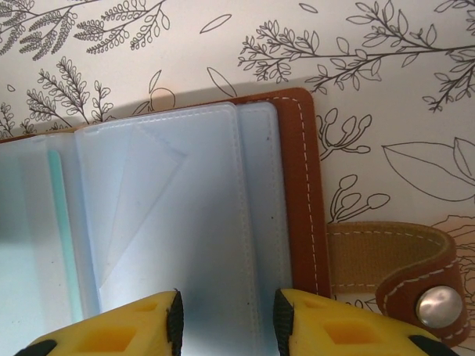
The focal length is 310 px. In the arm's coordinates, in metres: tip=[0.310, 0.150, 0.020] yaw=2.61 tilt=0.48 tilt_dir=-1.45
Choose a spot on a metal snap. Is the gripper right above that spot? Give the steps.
Metal snap: at (436, 300)
Where the gripper would land: (233, 300)
Offset right in the image: about 0.055 m
Offset up in the image: about 0.005 m
Image right, in the arm's axes = (cos(yaw), sin(yaw)) = (cos(2.61), sin(2.61)) = (-0.862, 0.507)
Image up, in the arm's axes = (-sin(yaw), cos(yaw)) = (-0.507, -0.862)
Move = offset right * image right + offset up * image up = 0.055 * (-0.862, 0.507) + 0.005 * (-0.507, -0.862) = (-0.050, 0.024) m
Target = tip + move = (0.310, 0.150) + (-0.050, 0.024) = (0.260, 0.174) m
Distance to move = sqrt((-0.050)^2 + 0.024^2) = 0.055 m
Lined up (within 0.02 m)? 0.055 >= 0.02, so no
